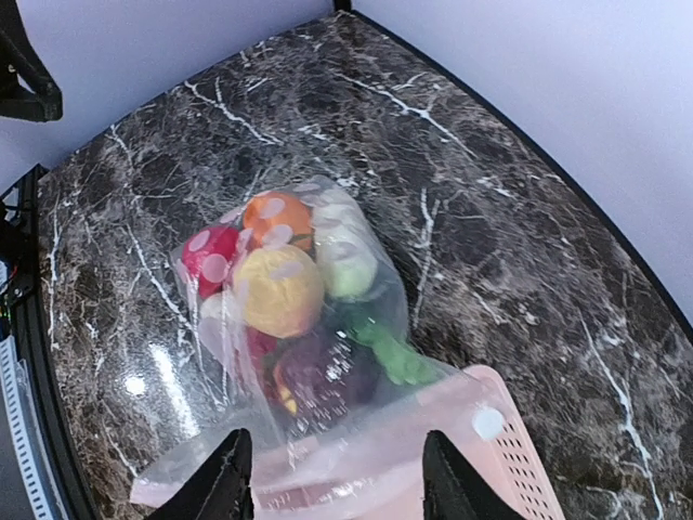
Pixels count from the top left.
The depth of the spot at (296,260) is 277 mm.
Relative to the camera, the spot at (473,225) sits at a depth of 402 mm.
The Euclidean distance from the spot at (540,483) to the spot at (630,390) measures 186 mm.
